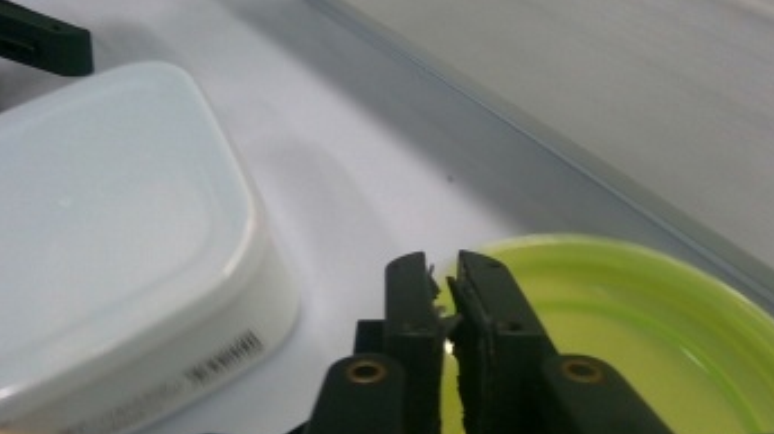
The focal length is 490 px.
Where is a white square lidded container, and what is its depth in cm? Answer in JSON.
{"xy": [68, 232], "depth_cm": 15.0}
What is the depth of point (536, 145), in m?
0.232
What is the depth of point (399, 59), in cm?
27.7
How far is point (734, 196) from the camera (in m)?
0.189
